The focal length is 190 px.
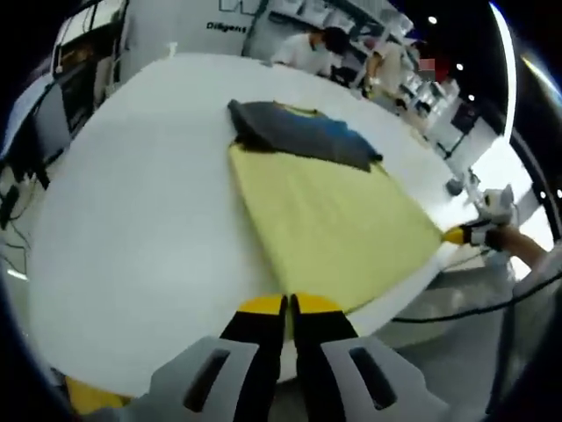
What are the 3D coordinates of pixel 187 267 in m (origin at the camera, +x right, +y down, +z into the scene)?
(-0.091, 0.052, 0.152)

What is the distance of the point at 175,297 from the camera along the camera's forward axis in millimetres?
132

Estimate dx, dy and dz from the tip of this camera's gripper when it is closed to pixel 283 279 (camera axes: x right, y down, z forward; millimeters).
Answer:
(1, 13, 46)

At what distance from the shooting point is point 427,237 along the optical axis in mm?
301

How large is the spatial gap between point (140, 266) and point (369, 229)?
28.6 centimetres

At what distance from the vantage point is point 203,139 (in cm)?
25.5

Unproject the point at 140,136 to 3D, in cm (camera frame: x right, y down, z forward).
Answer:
(-23.2, -12.0, 21.3)

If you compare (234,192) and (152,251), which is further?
(234,192)

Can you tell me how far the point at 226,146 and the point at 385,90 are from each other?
1684 millimetres

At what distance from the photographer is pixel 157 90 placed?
12.08 inches

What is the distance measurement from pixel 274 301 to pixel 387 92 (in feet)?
6.01

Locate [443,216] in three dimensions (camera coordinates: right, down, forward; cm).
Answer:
(55.3, 1.6, 47.5)

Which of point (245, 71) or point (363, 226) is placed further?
point (245, 71)

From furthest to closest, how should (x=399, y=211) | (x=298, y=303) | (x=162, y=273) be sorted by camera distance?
(x=399, y=211)
(x=162, y=273)
(x=298, y=303)

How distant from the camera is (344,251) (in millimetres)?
211

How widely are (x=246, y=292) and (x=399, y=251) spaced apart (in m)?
0.23

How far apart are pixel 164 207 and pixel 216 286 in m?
0.10

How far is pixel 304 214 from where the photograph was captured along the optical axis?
8.74 inches

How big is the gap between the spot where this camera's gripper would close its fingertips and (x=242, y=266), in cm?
6.3

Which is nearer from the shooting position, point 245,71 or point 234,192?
point 234,192

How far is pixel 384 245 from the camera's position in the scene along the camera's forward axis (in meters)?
0.24

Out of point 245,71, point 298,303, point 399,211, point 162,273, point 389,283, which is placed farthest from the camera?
point 245,71

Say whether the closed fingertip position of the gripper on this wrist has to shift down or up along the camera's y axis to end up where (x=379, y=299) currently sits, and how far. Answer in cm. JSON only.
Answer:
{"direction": "down", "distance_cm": 6.4}

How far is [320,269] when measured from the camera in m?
0.19

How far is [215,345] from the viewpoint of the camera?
0.179 feet

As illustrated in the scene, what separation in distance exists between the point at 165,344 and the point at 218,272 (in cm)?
9.0

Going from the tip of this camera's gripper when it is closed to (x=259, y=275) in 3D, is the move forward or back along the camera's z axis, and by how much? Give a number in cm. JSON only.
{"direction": "forward", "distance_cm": 5.0}
